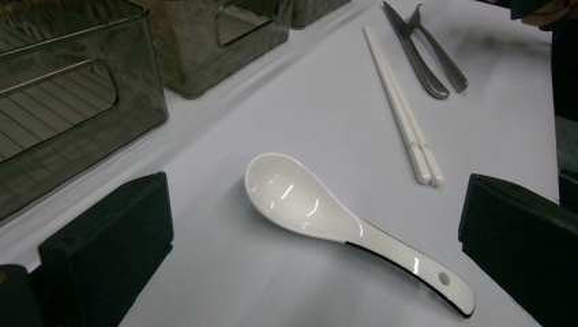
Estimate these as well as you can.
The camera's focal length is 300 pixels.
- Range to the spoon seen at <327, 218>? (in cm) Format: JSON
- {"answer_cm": 17.1}
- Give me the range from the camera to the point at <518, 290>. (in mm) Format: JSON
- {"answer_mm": 69}
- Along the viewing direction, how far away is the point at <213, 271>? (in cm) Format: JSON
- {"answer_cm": 14.7}
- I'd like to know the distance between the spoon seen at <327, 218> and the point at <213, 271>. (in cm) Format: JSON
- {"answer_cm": 6.9}
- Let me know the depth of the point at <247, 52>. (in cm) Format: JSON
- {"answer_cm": 26.8}
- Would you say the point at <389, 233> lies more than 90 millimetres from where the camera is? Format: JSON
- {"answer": true}
